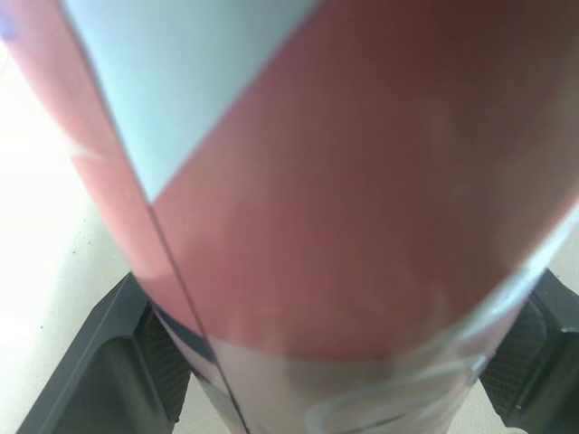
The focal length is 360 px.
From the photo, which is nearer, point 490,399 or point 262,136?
point 262,136

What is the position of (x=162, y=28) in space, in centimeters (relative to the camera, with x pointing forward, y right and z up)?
(4.0, -1.5, 2.2)

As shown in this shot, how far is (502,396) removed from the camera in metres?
0.07

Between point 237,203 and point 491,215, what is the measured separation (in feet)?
0.12

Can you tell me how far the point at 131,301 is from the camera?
0.06m

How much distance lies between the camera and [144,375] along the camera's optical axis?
0.06 meters

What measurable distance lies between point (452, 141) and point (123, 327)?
0.06m

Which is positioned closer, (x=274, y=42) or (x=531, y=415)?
(x=274, y=42)

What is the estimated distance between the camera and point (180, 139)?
0.05 metres

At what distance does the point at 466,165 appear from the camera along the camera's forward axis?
1.80 inches

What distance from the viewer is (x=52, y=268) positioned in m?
0.13

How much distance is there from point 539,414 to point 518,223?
0.116ft

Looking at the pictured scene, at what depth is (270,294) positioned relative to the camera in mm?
55

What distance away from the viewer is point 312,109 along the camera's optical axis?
43 millimetres

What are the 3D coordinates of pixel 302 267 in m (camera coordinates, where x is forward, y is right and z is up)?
(0.052, 0.002, -0.007)

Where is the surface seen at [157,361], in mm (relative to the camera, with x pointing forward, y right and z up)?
(65, -24, -26)

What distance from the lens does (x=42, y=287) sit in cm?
13.1

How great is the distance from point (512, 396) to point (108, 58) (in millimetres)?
86

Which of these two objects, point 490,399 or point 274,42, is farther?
point 490,399

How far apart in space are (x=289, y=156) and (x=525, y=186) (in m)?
0.03
